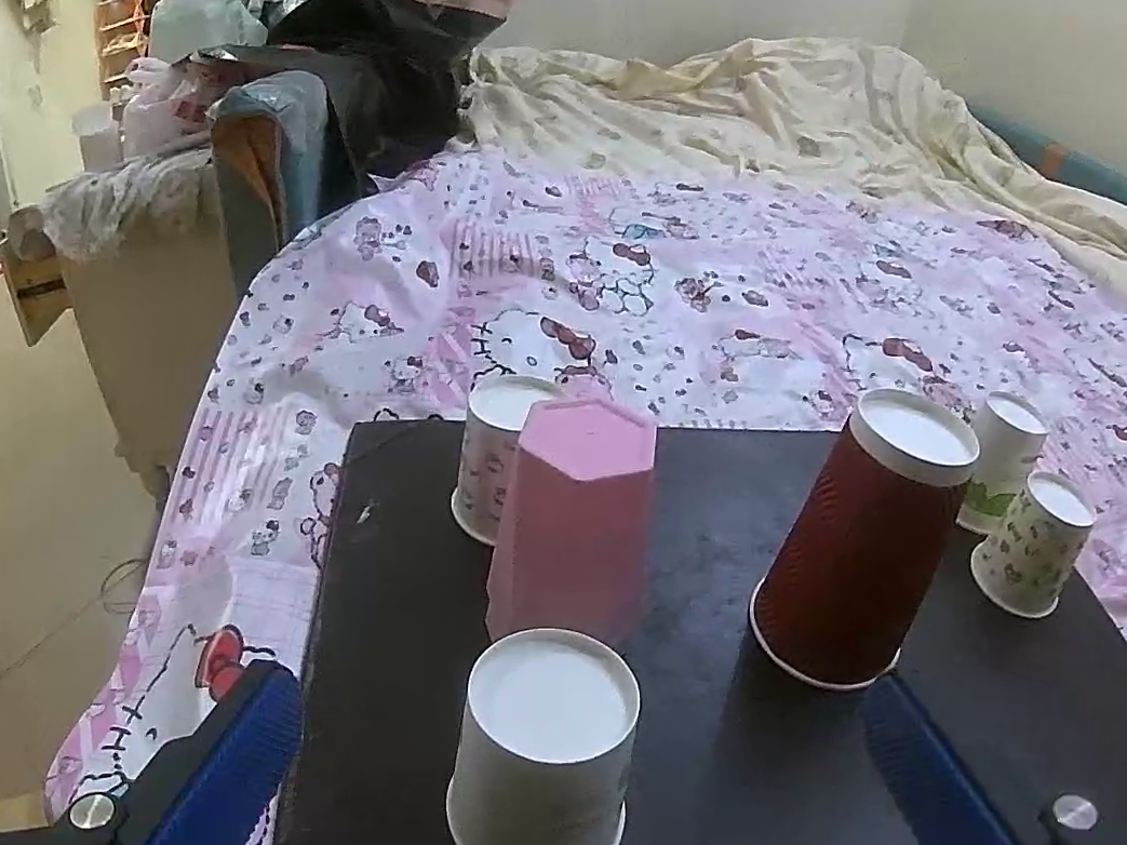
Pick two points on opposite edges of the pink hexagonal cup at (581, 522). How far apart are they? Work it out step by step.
Real size ≈ 5.3 cm
Opposite edges: (503, 515), (648, 529)
Size in pixels = sqrt((648 - 503)^2 + (529 - 515)^2) = 146 px
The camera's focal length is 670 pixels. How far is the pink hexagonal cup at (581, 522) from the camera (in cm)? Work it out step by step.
Distance = focal length * real size / size in pixels = 670 * 5.3 / 146 = 24.3 cm
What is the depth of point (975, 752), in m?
0.074
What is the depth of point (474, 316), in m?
0.543
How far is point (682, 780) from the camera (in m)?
0.258
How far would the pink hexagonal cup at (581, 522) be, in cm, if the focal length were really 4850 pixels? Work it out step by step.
Distance = focal length * real size / size in pixels = 4850 * 5.3 / 146 = 176.1 cm
